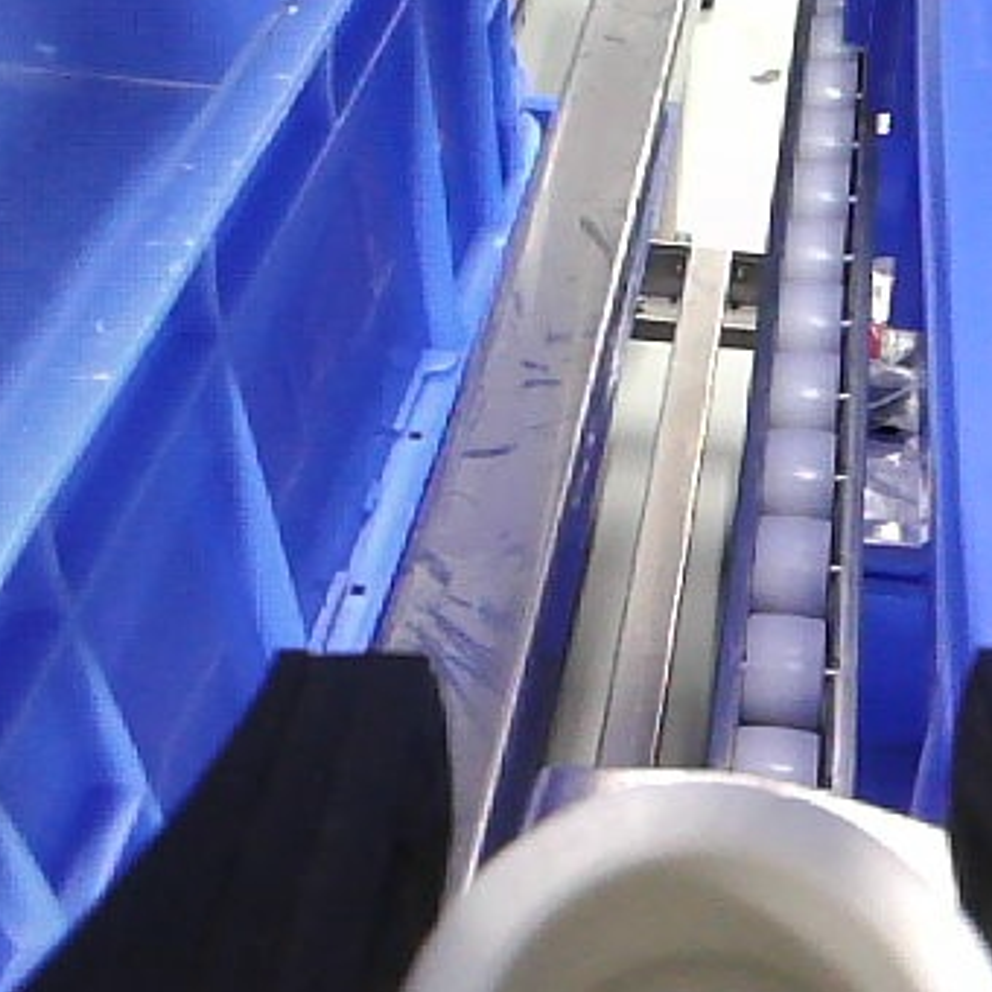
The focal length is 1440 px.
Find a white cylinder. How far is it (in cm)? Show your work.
Position in the image: (704, 938)
Edges: (430, 938), (981, 938)
Span in the image = 981 − 430 = 551 px
True span ≈ 3.4 cm
Distance from the camera = focal length × true span ÷ span in the image = 1440 × 3.4 ÷ 551 = 8.9 cm
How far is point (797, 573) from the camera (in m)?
0.414
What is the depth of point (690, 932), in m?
0.094
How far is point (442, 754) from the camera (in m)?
0.104
